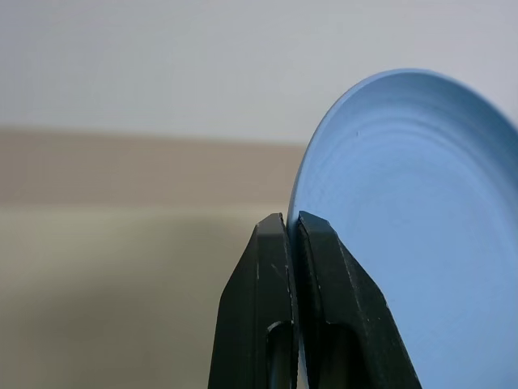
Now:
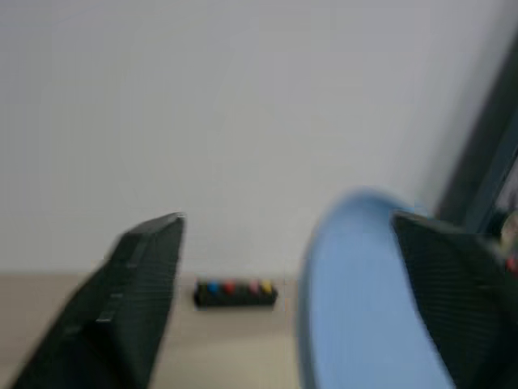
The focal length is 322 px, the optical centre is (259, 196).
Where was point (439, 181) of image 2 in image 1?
out of view
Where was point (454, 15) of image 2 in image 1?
out of view
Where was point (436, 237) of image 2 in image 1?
on the gripper
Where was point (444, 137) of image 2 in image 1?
out of view
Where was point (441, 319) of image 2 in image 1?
on the gripper
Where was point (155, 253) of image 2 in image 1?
on the gripper
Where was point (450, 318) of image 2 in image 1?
on the gripper
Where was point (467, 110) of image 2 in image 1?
out of view
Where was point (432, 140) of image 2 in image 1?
out of view
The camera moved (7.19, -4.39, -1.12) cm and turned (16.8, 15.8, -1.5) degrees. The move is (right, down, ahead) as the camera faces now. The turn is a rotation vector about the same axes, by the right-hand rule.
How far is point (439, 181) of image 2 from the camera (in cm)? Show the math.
Match in image 1: out of view, so can't triangulate
Depth by eye ≈ 93.8 cm
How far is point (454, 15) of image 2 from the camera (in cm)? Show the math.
Match in image 1: out of view, so can't triangulate
Depth by eye ≈ 75.2 cm
